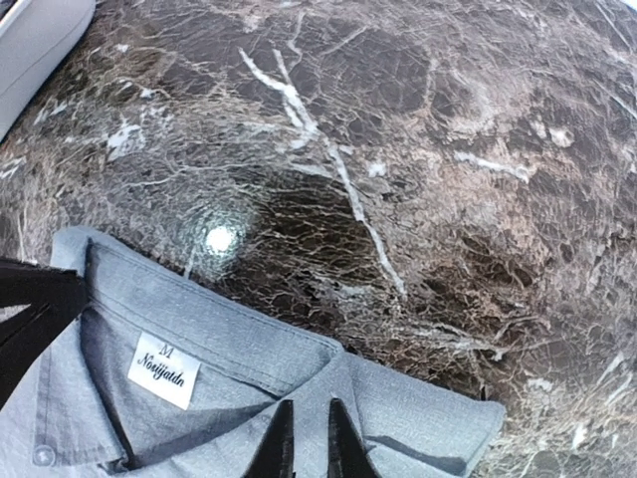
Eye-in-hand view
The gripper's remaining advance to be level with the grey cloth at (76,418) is 1 cm.
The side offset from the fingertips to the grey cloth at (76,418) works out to 11 cm to the left.
